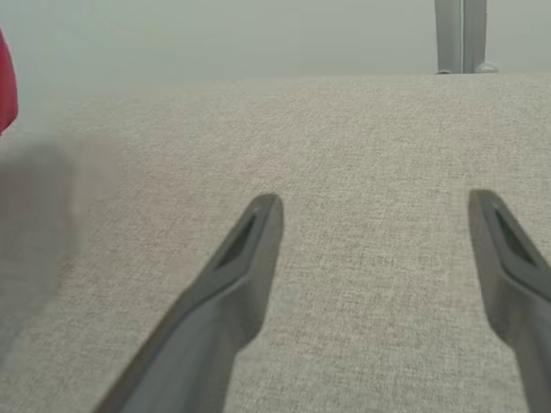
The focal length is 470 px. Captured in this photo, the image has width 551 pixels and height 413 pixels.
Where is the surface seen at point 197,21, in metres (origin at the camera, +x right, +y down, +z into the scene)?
(-0.127, -0.302, 0.771)

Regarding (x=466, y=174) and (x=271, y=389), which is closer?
(x=271, y=389)

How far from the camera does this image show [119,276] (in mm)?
256

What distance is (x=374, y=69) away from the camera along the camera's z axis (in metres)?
0.707

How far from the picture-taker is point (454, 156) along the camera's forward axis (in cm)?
26.3

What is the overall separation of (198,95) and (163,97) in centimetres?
3.5

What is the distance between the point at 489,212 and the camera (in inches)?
3.55

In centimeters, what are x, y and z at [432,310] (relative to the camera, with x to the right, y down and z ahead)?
(6.5, 4.3, 19.0)

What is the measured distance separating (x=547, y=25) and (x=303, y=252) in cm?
56.7

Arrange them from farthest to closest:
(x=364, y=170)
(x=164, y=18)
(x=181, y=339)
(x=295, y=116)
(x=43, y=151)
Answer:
1. (x=164, y=18)
2. (x=43, y=151)
3. (x=295, y=116)
4. (x=364, y=170)
5. (x=181, y=339)

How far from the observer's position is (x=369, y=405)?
0.557ft

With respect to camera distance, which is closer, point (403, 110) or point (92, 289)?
point (92, 289)

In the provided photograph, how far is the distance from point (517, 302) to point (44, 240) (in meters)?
0.282

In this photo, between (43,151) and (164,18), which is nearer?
(43,151)

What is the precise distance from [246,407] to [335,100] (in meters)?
0.250

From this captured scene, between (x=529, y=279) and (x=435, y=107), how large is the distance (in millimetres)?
272

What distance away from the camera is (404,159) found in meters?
0.273

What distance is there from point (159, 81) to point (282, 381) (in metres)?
0.780

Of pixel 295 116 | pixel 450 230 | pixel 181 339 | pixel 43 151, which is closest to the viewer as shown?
pixel 181 339

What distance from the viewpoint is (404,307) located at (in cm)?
19.4

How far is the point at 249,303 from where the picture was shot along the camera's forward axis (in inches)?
3.42

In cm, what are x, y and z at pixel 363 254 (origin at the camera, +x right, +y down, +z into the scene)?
(4.2, 2.3, 22.2)

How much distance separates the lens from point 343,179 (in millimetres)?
271
